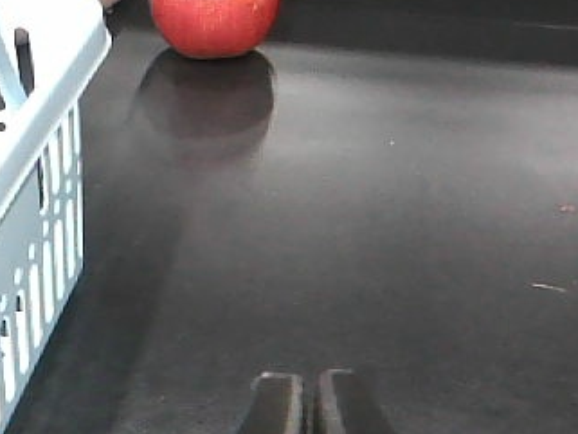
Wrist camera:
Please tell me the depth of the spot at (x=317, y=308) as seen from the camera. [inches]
18.5 inches

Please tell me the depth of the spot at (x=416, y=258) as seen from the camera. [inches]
20.0 inches

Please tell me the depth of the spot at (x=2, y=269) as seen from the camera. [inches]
13.7 inches

